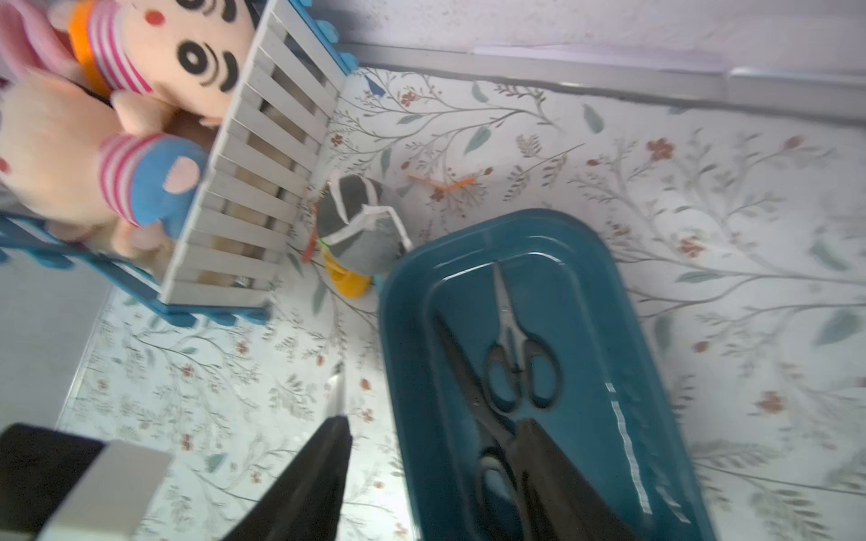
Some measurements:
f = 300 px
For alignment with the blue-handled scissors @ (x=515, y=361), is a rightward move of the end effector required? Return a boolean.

True

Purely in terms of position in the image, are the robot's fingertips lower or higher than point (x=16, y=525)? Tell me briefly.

In the image, the robot's fingertips appear higher than point (x=16, y=525).

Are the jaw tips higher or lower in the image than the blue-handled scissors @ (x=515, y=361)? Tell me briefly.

In the image, the jaw tips appear lower than the blue-handled scissors @ (x=515, y=361).

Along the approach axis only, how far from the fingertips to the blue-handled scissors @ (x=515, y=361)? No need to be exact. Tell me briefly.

13 centimetres more.

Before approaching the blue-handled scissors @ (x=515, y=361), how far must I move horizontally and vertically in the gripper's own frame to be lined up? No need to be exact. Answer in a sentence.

It's 7 centimetres right and 10 centimetres down in the gripper's frame.

